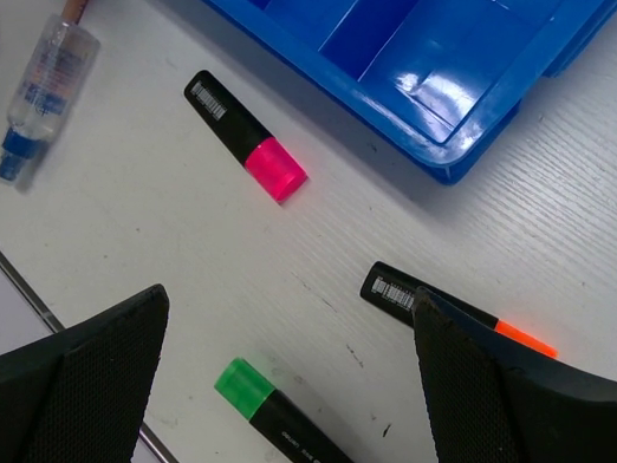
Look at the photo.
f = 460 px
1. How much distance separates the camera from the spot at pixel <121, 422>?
0.112 m
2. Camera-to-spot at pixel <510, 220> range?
0.252 m
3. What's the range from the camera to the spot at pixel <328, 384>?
0.280 m
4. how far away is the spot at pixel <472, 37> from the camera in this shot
0.261 m
